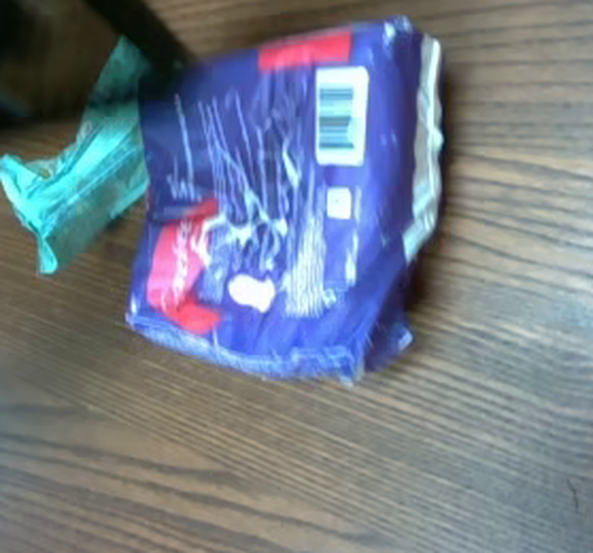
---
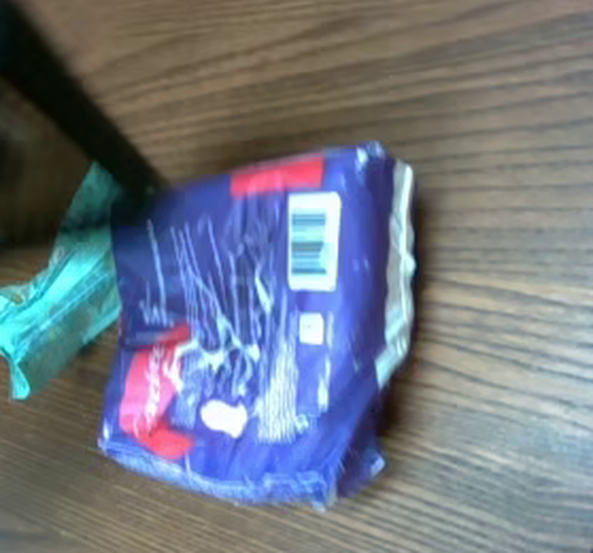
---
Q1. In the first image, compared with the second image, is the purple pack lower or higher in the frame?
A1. higher

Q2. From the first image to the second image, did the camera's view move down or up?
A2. up

